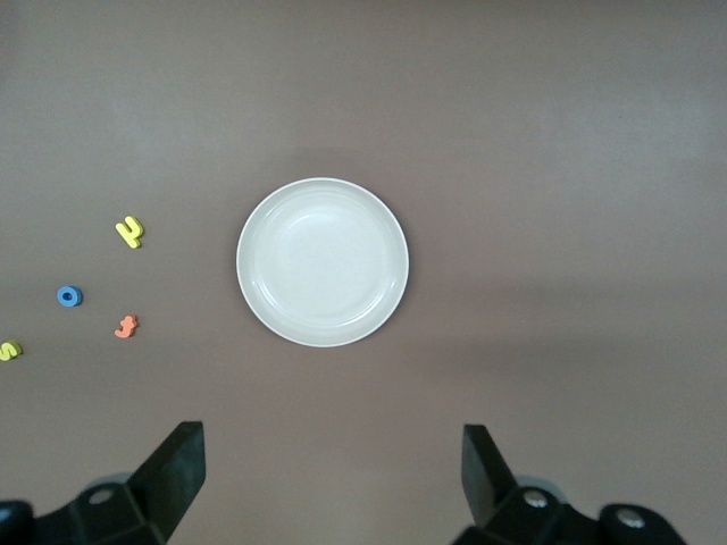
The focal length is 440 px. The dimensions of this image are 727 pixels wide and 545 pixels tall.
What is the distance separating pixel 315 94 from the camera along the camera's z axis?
49.8 cm

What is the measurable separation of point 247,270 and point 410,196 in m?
0.211

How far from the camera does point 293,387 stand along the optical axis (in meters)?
0.563

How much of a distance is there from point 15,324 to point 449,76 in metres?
0.607

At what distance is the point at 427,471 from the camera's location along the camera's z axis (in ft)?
1.923

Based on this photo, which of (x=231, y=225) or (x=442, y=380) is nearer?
(x=231, y=225)

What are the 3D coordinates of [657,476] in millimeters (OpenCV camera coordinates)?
(394, 274, 590)

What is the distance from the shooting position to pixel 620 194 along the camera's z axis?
52.2cm

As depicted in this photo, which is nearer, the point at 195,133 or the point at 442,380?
the point at 195,133

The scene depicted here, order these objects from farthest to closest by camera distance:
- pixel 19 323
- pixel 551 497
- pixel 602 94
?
pixel 19 323, pixel 602 94, pixel 551 497

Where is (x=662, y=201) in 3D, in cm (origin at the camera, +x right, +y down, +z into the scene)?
(35.7, -8.8, 52.4)

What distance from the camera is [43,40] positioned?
19.08 inches

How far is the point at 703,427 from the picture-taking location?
57.8cm

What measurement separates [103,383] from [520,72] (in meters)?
0.635

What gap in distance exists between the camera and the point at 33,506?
585 millimetres

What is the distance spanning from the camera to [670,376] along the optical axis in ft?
1.853

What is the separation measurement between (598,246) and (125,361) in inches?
23.87
